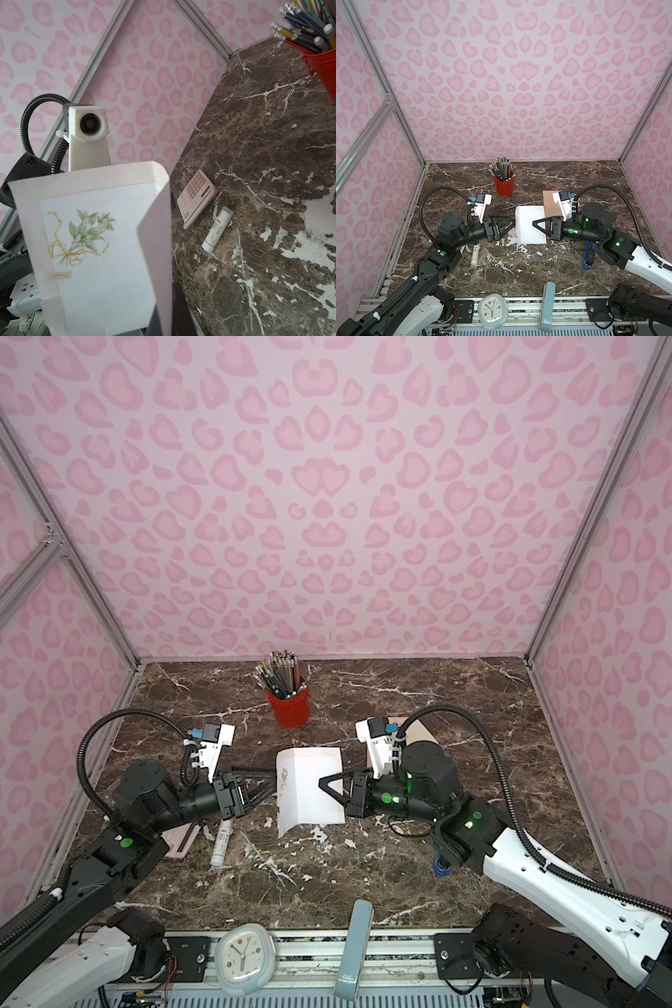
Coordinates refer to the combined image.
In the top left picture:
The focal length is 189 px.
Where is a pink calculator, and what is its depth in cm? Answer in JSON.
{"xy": [195, 197], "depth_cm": 49.5}
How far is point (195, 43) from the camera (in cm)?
73.1
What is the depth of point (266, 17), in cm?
56.9
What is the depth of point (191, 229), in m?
0.496
